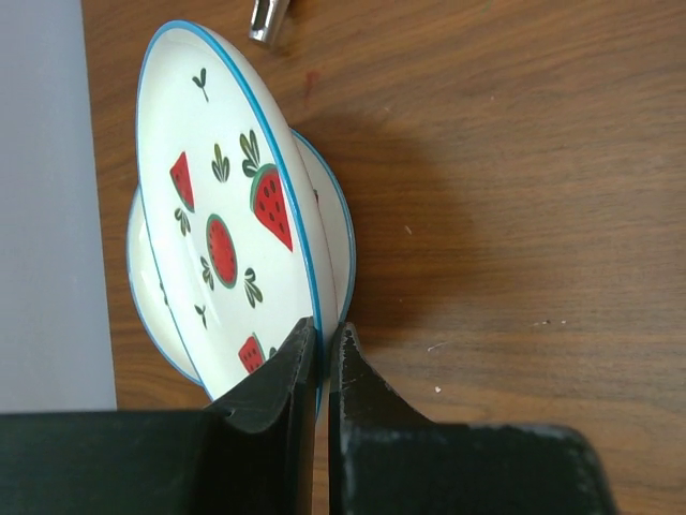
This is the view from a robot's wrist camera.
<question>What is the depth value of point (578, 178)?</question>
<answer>8.9 in.</answer>
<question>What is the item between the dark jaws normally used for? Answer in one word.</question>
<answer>Serving</answer>
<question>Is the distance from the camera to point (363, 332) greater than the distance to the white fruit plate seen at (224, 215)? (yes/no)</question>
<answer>Yes.</answer>
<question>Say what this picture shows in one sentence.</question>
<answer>The picture shows a gripper holding a watermelon-patterned plate over another plate on a wood-grain surface.</answer>
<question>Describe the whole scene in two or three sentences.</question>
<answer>A dark gripper holds a white plate with a blue rim and watermelon designs, tilted on its edge above a brown wood-grain surface. Another white plate with a blue rim lies behind it. A pale, plain surface runs along the left side, and the end of a shiny metal object shows at the top.</answer>
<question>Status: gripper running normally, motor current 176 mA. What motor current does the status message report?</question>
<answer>The reported motor current is 176 mA.</answer>
